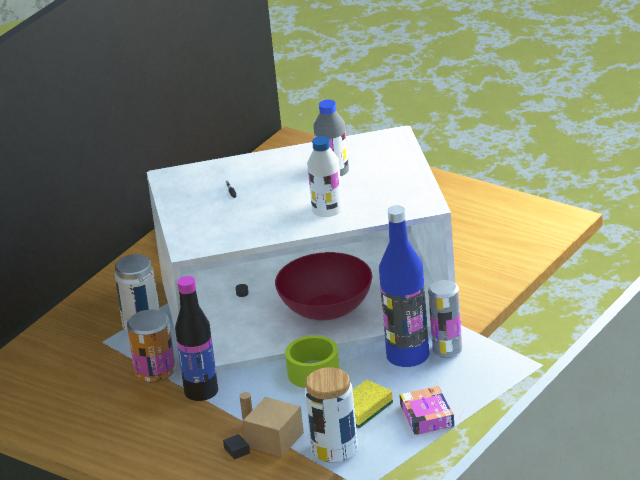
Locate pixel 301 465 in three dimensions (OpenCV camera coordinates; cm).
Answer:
(-3.1, 37.5, 407.0)

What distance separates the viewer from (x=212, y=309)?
4460 mm

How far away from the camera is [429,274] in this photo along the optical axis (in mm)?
4495

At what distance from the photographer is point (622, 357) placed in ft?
13.758

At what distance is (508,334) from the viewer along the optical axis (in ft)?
19.373

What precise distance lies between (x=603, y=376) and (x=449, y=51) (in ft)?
10.112

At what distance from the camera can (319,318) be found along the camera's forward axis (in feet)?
14.308

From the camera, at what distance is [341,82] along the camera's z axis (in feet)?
23.056

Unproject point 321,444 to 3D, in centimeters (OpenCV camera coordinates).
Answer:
(0.2, 33.8, 404.6)

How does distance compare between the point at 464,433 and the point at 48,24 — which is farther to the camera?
the point at 464,433

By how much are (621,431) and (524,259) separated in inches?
16.70

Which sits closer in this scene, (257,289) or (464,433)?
(257,289)

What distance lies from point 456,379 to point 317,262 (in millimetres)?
395

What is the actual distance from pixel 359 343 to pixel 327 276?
0.608 feet

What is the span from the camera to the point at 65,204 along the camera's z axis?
4.514 m

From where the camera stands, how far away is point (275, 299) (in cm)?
446.9

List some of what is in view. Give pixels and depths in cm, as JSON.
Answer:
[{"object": "sponge", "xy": [370, 401], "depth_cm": 415.8}]

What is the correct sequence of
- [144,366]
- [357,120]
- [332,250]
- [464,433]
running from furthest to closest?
[357,120] > [464,433] > [332,250] > [144,366]
